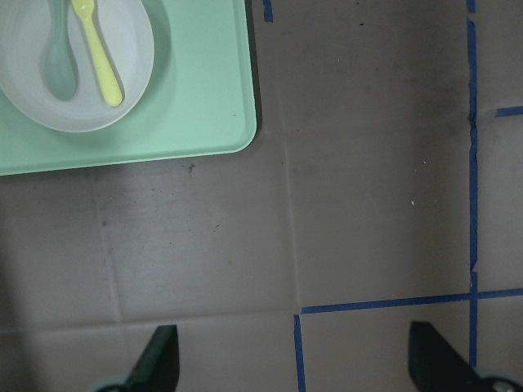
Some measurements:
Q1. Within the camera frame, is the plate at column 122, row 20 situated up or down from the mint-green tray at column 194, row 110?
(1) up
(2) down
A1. 1

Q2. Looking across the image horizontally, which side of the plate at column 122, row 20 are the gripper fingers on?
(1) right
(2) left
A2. 1

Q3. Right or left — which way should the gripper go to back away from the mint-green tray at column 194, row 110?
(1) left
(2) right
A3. 2

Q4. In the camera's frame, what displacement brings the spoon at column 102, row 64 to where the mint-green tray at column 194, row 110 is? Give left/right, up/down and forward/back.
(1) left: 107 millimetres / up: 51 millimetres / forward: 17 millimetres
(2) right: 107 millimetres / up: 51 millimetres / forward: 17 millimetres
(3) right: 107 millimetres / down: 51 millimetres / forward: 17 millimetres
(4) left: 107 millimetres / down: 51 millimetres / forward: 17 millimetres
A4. 3

